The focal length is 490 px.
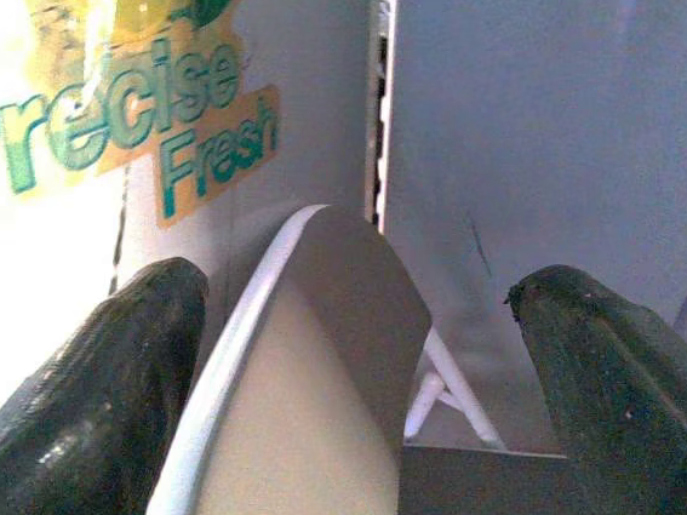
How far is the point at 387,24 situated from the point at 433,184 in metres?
0.183

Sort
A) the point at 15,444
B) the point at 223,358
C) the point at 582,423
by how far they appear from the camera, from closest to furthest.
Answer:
the point at 15,444, the point at 582,423, the point at 223,358

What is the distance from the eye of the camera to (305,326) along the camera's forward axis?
30.4 centimetres

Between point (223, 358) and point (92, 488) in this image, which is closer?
point (92, 488)

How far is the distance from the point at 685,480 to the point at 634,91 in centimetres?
55.9

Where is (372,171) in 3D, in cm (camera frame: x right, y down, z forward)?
(3.4, -10.1, 57.7)

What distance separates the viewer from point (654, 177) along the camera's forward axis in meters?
0.557

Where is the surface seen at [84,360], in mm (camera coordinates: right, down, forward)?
(-35, 14, 64)

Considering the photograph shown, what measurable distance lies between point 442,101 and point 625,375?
508mm

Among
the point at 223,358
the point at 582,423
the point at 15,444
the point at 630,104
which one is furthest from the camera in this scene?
the point at 630,104

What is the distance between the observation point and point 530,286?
9.6cm

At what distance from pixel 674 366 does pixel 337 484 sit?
0.260 metres

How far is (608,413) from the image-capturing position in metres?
0.071

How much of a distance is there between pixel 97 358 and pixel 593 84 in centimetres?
57.1

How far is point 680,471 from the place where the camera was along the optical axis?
0.062 meters

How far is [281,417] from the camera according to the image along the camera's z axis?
258 mm

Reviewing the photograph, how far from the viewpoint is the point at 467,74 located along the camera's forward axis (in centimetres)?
52.0

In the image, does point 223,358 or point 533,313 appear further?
point 223,358

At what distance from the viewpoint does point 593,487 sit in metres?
0.077

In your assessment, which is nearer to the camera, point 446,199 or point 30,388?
point 30,388

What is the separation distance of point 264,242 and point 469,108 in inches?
12.57

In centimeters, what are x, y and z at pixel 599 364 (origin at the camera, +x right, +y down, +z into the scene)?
(3.8, 1.6, 7.4)

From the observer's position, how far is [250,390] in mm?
240
